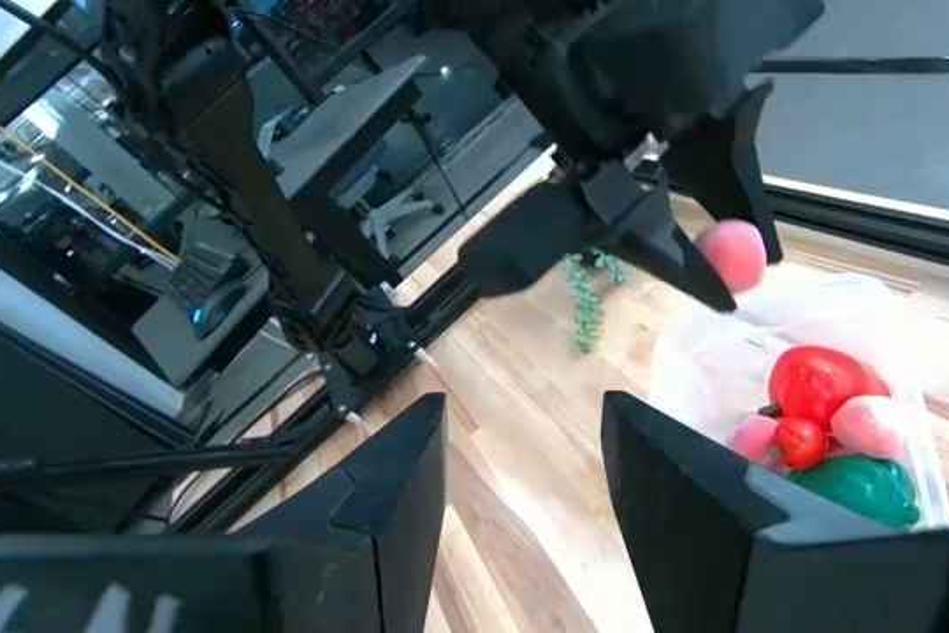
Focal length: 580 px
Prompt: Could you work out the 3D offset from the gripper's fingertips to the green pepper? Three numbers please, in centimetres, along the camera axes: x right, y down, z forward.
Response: (17.1, 5.9, 16.0)

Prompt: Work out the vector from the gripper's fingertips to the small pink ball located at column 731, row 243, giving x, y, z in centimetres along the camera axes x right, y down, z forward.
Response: (10.0, -5.1, 14.1)

